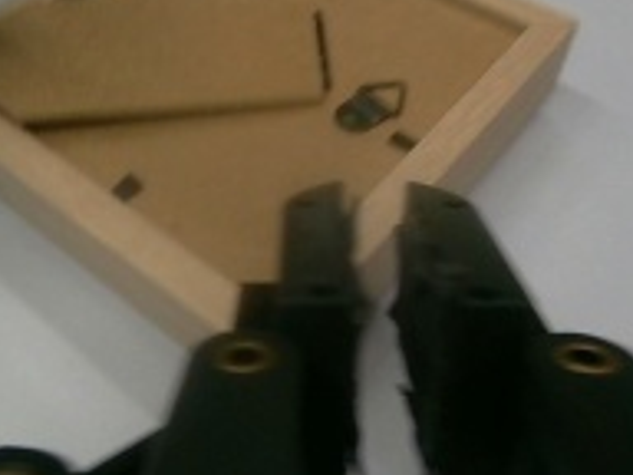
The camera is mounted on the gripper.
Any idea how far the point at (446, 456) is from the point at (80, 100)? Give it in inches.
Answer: Approx. 5 inches.
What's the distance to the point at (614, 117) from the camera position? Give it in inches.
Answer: Approx. 8 inches.
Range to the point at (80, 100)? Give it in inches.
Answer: Approx. 6 inches.
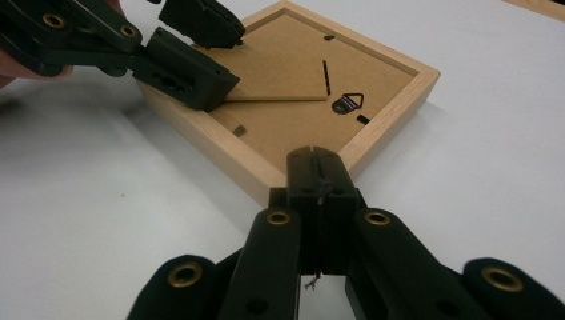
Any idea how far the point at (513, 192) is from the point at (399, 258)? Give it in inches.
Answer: Approx. 5 inches.
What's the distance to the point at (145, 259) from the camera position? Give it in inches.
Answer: Approx. 5 inches.
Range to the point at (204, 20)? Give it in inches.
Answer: Approx. 6 inches.
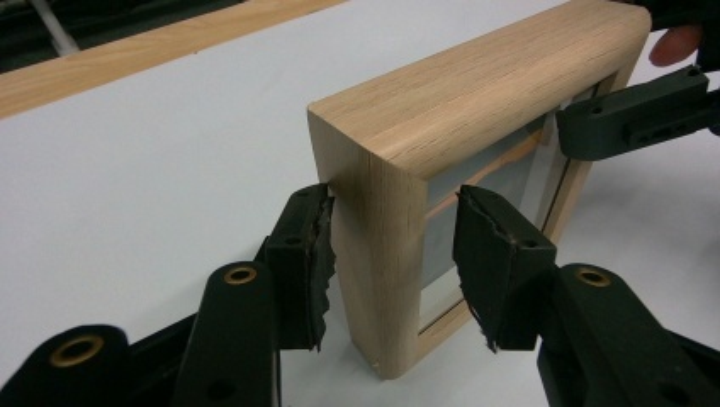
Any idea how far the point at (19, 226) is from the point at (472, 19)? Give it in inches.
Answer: Approx. 16 inches.
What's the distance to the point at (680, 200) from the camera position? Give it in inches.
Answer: Approx. 9 inches.
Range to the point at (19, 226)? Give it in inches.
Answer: Approx. 8 inches.
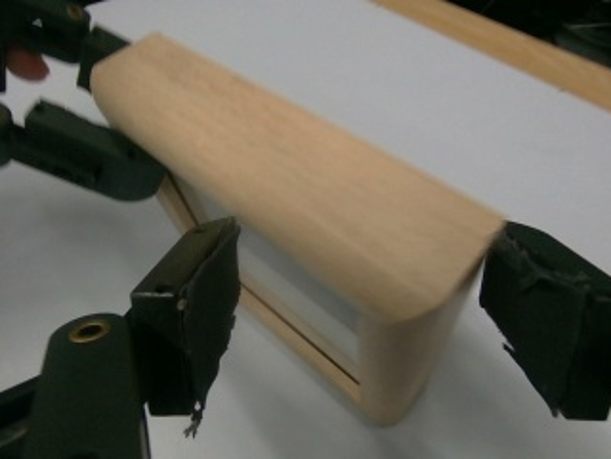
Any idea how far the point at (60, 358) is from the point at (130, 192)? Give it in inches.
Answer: Approx. 3 inches.
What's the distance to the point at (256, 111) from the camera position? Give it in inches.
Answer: Approx. 4 inches.
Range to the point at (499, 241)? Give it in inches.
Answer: Approx. 3 inches.
